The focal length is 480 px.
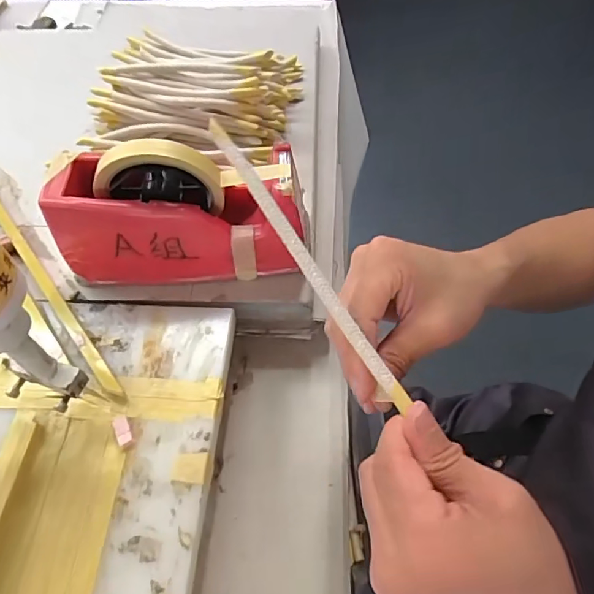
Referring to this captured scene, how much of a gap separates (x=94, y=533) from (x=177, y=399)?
97 mm

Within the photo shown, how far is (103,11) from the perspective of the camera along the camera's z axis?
701mm

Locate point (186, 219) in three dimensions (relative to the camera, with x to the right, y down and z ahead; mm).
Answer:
(-84, -60, 365)

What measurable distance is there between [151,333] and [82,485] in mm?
117

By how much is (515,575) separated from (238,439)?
0.822ft

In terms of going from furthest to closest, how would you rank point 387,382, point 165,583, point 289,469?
point 289,469 > point 165,583 > point 387,382

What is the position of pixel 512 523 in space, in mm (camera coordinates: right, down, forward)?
(94, 98, 214)

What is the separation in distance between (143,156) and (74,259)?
114 mm

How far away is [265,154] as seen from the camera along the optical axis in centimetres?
47.8

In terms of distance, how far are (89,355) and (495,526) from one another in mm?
303

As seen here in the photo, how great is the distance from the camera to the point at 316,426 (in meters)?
0.42

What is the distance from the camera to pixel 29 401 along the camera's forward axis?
1.219ft

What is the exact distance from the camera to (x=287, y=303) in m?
0.42

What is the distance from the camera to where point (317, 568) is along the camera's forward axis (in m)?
0.37

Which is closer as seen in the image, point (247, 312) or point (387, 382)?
point (387, 382)

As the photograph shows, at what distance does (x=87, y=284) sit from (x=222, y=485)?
20.3 centimetres

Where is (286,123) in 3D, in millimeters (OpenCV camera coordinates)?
(-12, -196, 530)

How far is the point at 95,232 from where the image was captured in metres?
0.37

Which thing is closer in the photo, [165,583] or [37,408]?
[165,583]

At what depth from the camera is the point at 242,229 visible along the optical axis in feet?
1.27

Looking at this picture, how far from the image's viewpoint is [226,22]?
2.343 ft

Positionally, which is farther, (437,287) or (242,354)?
(242,354)

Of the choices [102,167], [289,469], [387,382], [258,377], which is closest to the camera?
[387,382]
